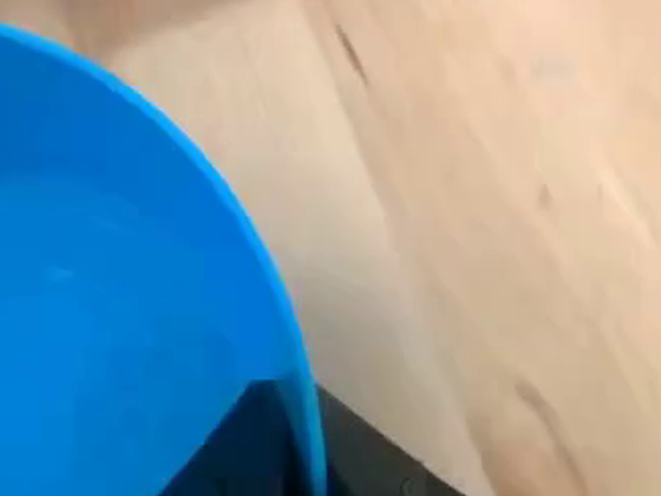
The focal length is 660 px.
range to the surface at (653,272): 13.2 cm
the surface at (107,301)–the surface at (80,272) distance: 0.7 cm
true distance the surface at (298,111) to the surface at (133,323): 5.4 cm
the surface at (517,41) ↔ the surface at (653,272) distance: 5.1 cm
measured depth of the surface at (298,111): 13.6 cm
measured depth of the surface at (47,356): 12.0 cm
